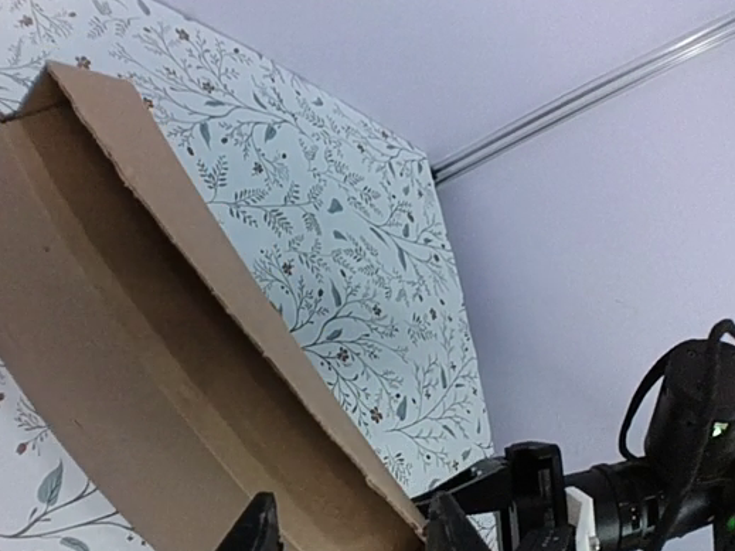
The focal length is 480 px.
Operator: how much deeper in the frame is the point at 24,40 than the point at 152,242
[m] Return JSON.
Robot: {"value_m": 0.136}
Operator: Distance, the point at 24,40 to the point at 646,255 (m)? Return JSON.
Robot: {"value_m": 0.807}
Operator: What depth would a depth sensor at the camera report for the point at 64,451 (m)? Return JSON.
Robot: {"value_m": 0.255}
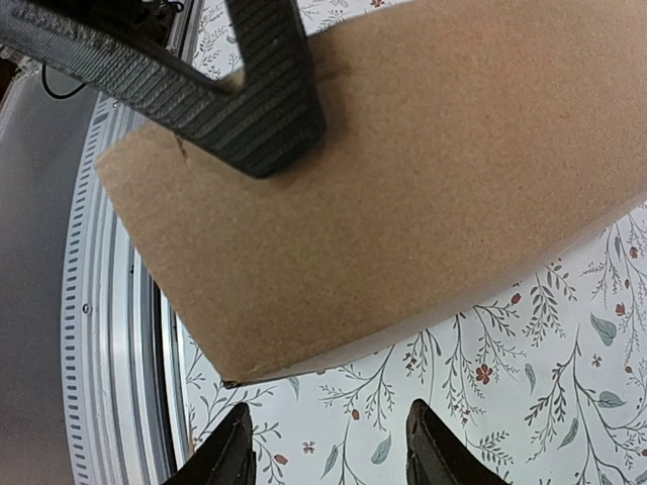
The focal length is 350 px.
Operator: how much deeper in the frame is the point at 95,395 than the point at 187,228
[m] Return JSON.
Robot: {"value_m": 0.210}
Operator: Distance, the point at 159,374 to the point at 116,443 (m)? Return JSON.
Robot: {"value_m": 0.090}
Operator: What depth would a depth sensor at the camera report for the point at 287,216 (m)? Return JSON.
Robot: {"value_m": 0.060}
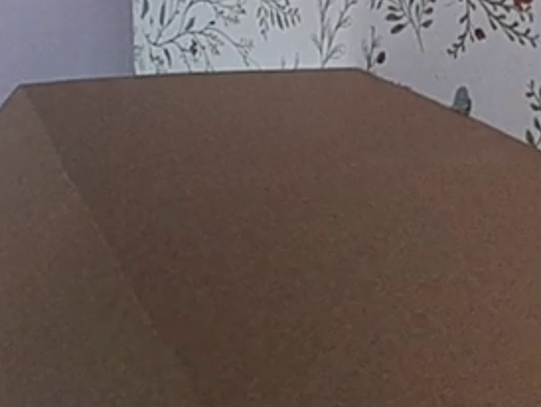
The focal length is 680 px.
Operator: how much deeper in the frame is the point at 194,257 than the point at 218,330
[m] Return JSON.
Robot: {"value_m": 0.025}
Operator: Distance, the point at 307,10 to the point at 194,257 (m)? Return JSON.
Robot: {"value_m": 0.292}
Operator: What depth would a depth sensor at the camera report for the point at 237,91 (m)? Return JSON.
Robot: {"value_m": 0.283}
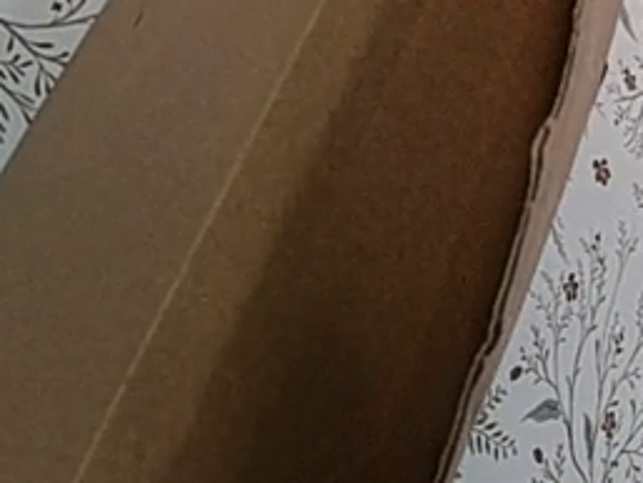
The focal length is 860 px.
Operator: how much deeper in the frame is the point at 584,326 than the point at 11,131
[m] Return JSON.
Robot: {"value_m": 0.185}
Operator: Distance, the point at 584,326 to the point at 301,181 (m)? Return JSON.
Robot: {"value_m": 0.372}
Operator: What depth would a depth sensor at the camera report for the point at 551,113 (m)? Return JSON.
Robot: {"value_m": 0.145}
